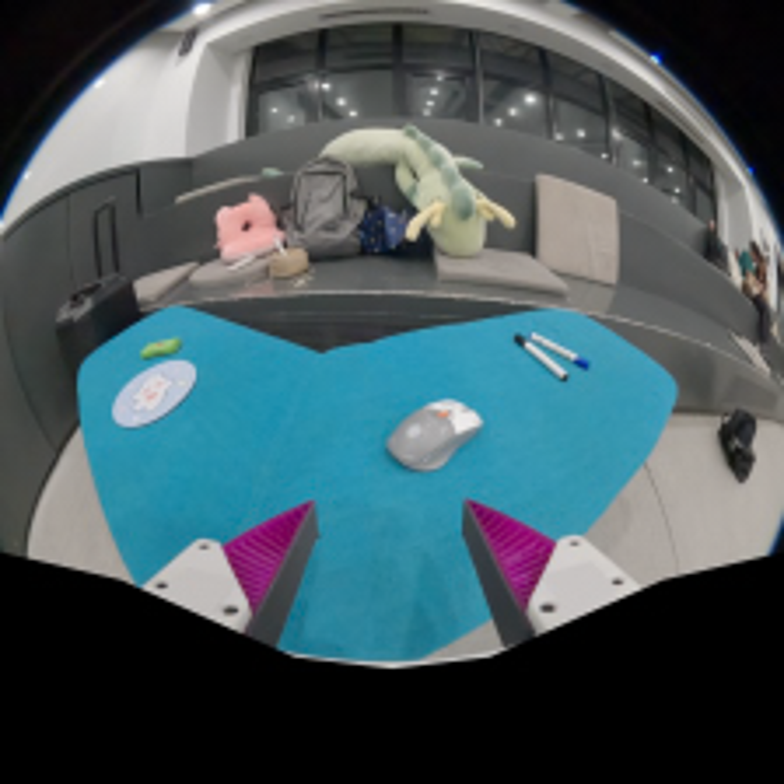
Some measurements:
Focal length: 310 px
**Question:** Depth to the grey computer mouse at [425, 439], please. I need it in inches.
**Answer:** 13.3 in.

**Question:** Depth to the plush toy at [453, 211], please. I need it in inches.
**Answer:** 34.8 in.

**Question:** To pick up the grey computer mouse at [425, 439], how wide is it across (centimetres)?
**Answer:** 6.2 cm.

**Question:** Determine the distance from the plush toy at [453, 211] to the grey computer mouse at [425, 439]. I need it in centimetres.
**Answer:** 86.7 cm.

